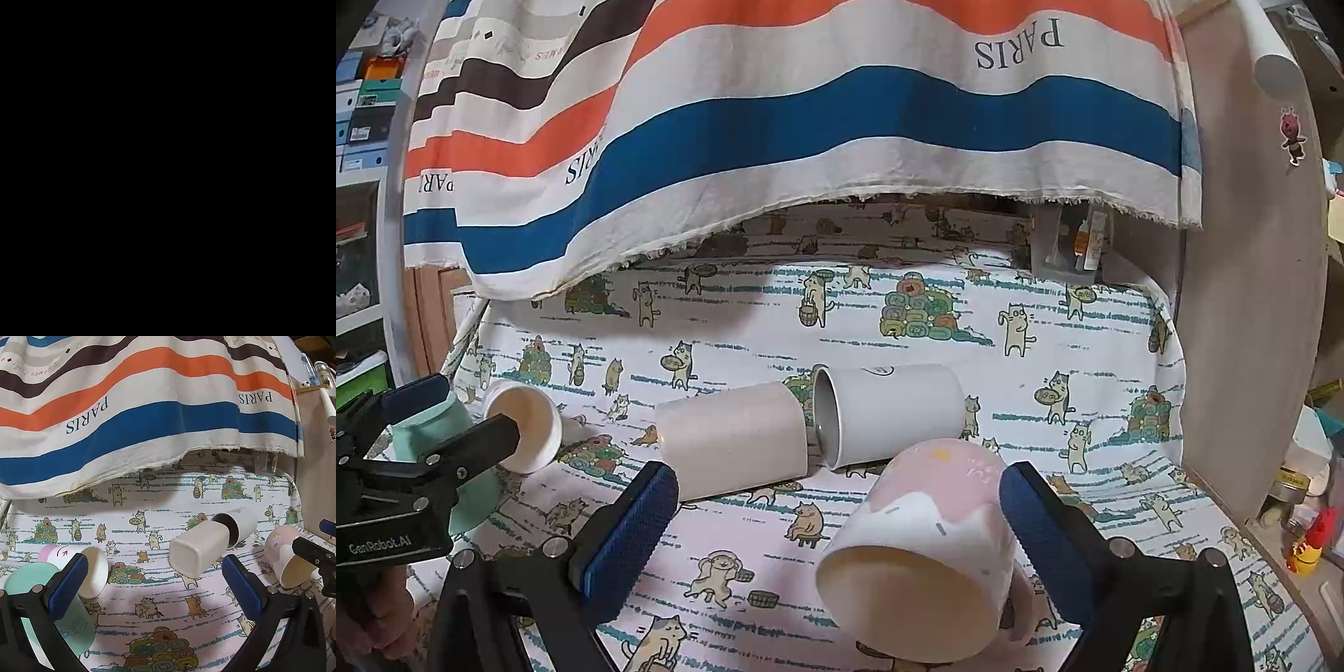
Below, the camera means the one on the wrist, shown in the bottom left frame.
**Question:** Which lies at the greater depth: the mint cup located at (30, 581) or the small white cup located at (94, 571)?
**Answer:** small white cup

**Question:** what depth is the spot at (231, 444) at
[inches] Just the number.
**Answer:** 12.2

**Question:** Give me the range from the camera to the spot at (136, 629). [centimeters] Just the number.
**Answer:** 14.2

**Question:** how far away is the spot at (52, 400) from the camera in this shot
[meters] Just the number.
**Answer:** 0.236

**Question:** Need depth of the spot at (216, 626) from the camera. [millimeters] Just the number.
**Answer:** 144

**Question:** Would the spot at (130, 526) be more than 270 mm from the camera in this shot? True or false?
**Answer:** True.

